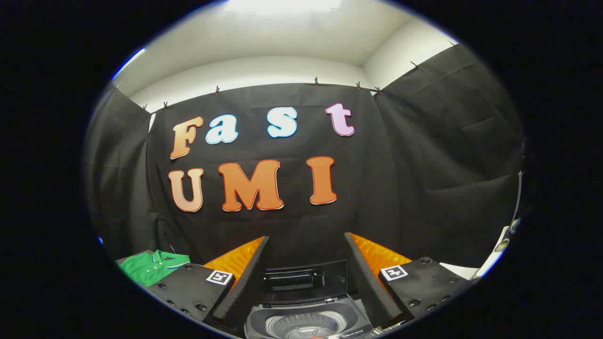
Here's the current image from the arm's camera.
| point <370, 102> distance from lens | 1124 millimeters. |
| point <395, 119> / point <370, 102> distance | 301 millimeters. |
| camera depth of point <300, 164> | 916 millimeters. |
